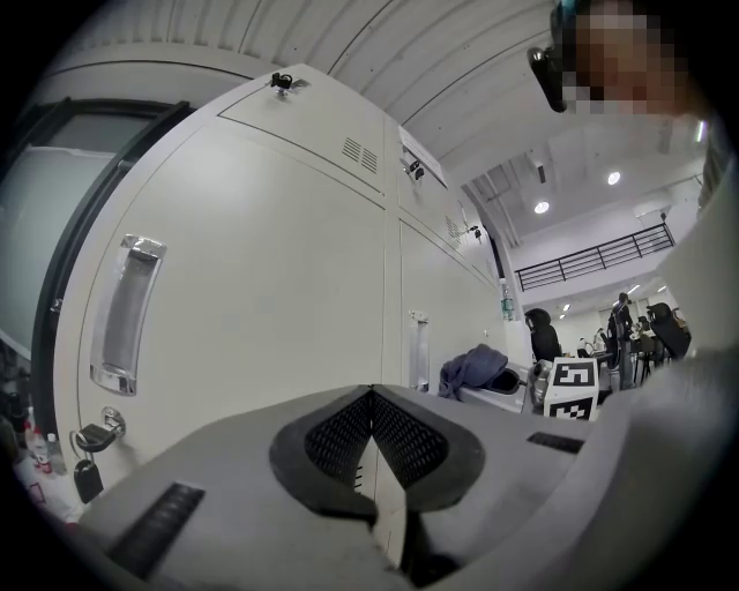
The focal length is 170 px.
<question>The cloth is how far from the camera? Roughly is fine. Say it as you would aloud.</question>
<answer>Twenty centimetres.</answer>
<question>Give me the direct distance from the spot at pixel (516, 359) to the spot at pixel (360, 326). Roughly is fine. Say it as you would aloud.</question>
<answer>Seventy centimetres.</answer>
<question>How far does the camera sit from the spot at pixel (308, 371)? Roughly is fine. Say it as you would aloud.</question>
<answer>Thirteen centimetres.</answer>
